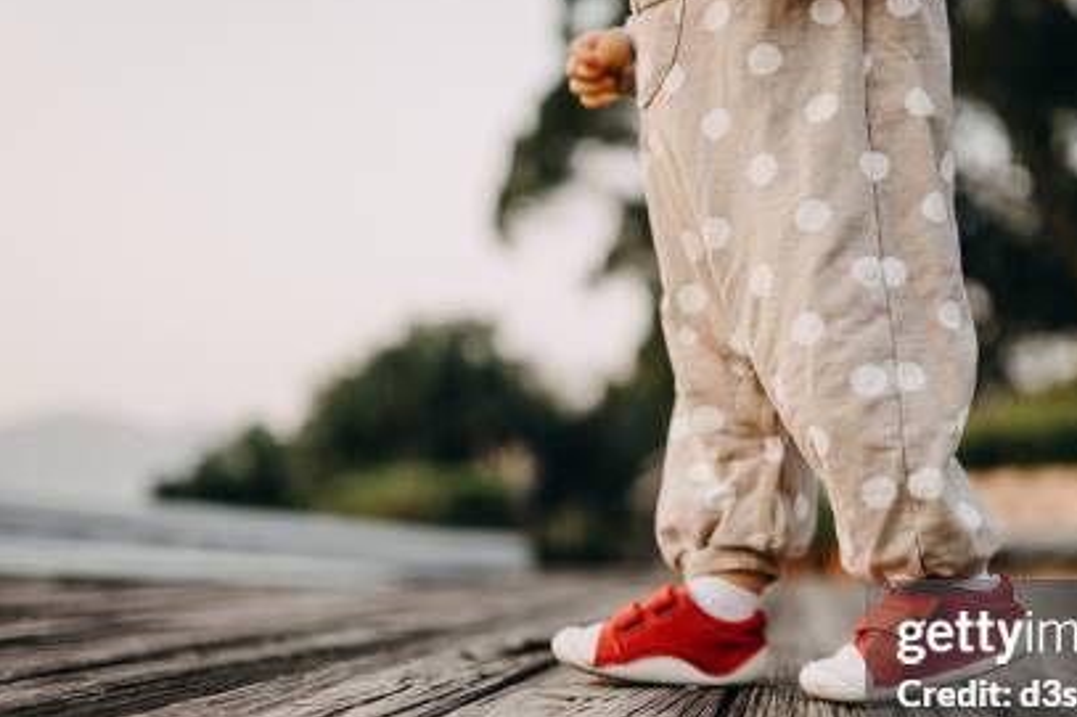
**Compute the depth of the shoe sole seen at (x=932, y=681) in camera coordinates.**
73.2 centimetres.

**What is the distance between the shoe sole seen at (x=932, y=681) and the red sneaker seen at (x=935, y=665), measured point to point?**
0.9 centimetres.

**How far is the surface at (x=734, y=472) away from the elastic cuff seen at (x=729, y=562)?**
5.3 centimetres.

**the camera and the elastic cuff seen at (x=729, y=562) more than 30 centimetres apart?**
Yes.

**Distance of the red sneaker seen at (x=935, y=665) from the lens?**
73.2 centimetres.

